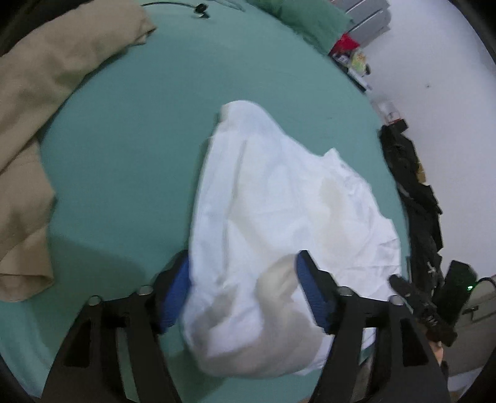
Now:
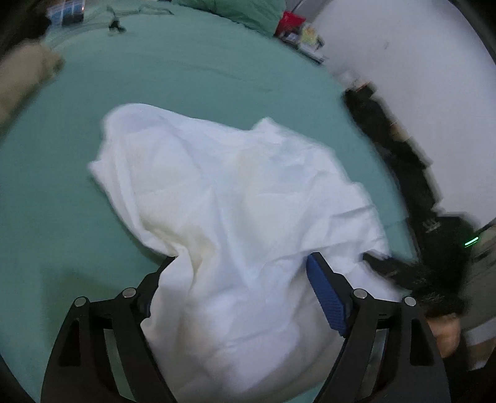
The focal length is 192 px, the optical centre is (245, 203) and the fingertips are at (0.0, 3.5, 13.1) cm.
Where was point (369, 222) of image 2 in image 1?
[395, 251]
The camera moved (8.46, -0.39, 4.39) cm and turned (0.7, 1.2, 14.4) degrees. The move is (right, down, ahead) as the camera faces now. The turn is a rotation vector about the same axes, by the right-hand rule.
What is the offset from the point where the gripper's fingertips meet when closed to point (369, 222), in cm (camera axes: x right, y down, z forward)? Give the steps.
In image 1: (395, 251)
Lens distortion: too large to triangulate
Estimated depth: about 16.1 cm
Right of the camera: about 12.4 cm
Down from the camera: about 1.9 cm
From the fingertips = (right, down, depth) - fingertips = (12.4, 1.9, 16.1) - (0.0, 3.5, 13.1) = (12.4, -1.6, 3.0) cm
Would the fingertips close on that exact spot? no
